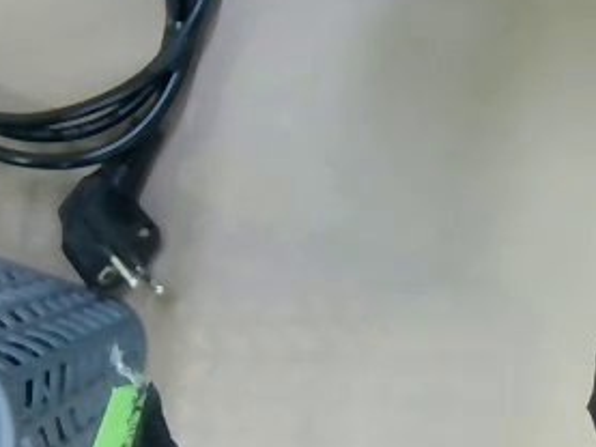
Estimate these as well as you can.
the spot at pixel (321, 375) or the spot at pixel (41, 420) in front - the spot at pixel (41, 420)
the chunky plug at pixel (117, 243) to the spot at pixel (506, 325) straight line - 15.8 centimeters
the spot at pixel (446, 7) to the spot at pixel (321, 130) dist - 7.0 centimeters
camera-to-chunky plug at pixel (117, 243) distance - 30.4 centimeters
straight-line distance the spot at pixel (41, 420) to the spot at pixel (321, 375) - 12.6 centimeters
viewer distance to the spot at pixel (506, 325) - 30.2 centimeters
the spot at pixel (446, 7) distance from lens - 29.6 centimeters
